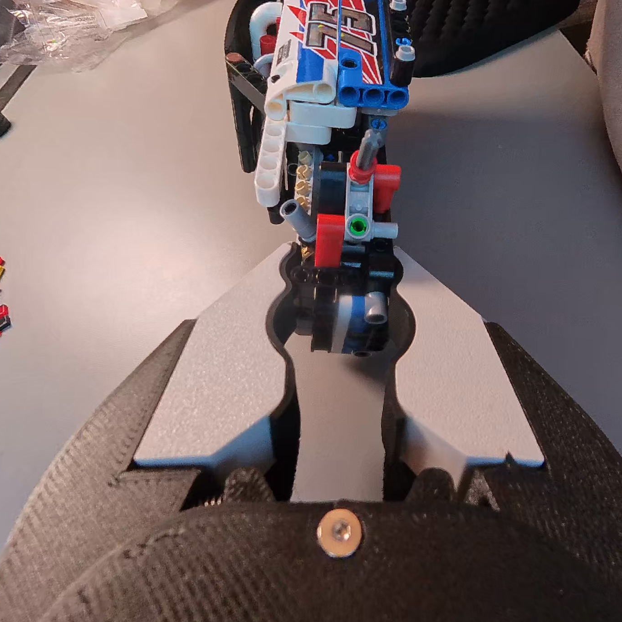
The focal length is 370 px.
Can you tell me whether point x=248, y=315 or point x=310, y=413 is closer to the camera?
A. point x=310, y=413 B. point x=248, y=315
B.
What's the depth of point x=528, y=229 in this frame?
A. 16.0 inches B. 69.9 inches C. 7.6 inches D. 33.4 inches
C.
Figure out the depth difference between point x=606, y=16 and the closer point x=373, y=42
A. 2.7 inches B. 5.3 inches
A.
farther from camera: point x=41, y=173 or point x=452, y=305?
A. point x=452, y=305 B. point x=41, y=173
B.
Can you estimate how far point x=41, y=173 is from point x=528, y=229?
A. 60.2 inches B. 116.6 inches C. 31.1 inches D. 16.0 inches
D.
